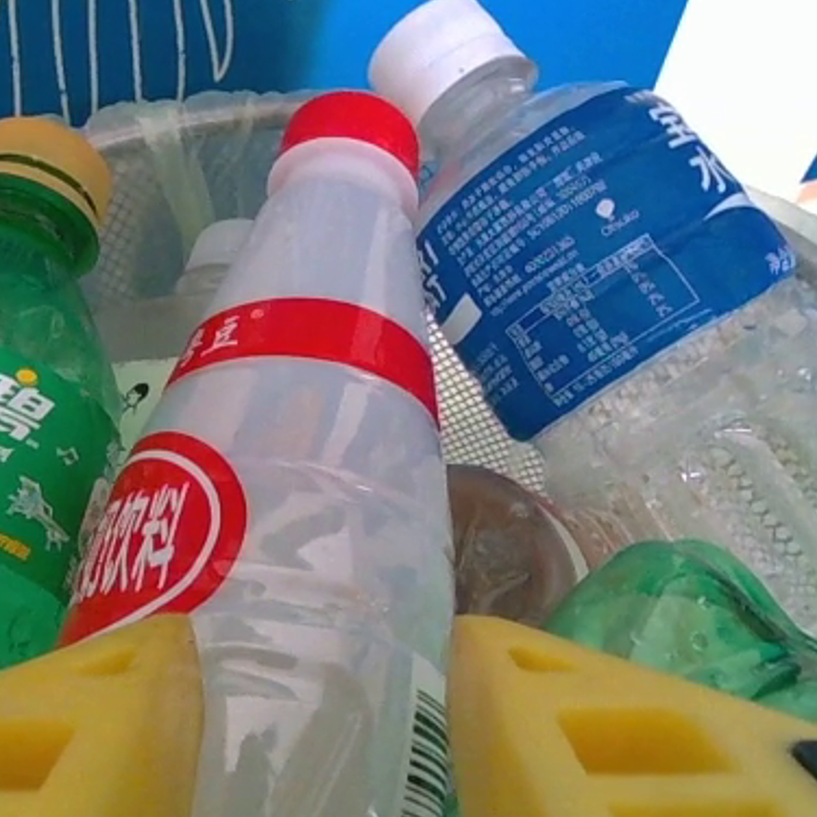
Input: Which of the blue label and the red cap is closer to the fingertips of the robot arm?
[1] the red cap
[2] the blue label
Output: 2
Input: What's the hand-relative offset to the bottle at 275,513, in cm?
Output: 0.6cm to the left, 0.8cm up, 1.6cm forward.
